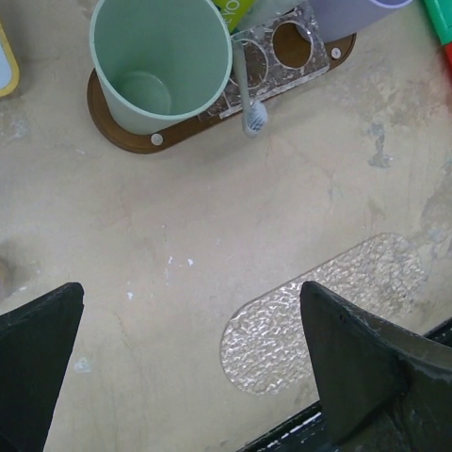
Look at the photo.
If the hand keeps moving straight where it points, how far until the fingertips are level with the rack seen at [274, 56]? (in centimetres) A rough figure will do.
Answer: Approximately 22 centimetres
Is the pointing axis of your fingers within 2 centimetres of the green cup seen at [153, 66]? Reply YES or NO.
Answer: NO
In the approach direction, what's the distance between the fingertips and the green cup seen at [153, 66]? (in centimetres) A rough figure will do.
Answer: Approximately 25 centimetres
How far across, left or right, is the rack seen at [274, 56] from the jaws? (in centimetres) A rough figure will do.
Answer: 6 centimetres right
